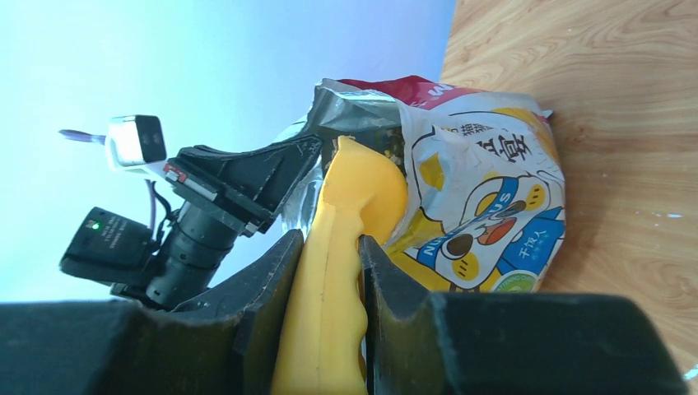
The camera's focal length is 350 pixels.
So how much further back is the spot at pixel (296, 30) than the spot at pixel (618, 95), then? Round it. 43 cm
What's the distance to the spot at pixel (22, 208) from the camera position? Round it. 70 cm
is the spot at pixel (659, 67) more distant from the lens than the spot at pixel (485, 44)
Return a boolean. false
